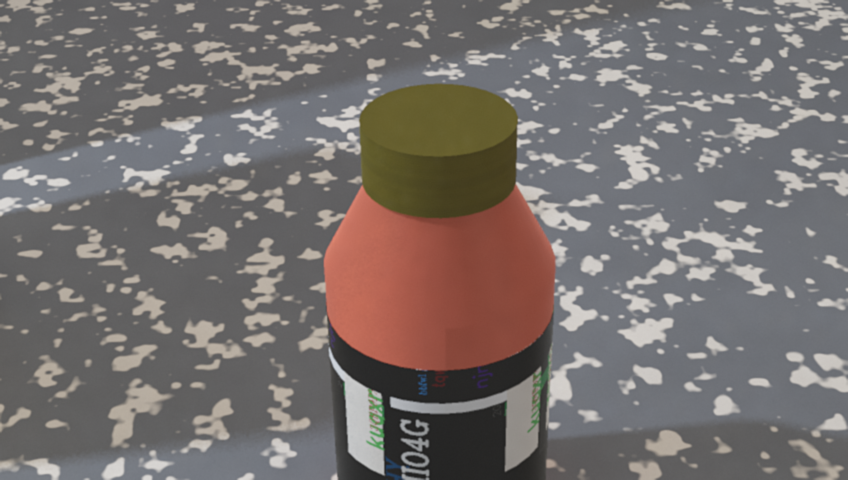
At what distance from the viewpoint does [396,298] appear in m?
0.248

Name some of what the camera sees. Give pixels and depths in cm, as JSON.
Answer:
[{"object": "bottle", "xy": [440, 297], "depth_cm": 24.7}]

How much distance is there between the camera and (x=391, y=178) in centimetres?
24.3

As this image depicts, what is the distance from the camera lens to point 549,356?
0.271 meters

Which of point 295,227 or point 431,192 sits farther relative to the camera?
point 295,227

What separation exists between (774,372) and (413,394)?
133 millimetres

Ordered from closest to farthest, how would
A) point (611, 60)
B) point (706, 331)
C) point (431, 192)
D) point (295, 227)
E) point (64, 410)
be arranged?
1. point (431, 192)
2. point (64, 410)
3. point (706, 331)
4. point (295, 227)
5. point (611, 60)

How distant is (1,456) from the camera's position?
1.068ft

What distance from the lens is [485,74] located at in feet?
1.662

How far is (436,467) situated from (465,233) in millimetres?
51

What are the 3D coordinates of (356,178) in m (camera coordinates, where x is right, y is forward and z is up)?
(-0.022, 0.440, 0.020)

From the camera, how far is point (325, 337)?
0.365 meters

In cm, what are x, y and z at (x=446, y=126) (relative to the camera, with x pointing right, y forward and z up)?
(0.4, 24.7, 2.1)

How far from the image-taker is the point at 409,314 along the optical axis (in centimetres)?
24.8

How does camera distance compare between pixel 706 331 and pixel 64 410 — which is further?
pixel 706 331

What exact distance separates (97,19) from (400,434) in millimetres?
348

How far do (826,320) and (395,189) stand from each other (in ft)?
0.573

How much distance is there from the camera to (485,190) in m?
0.244
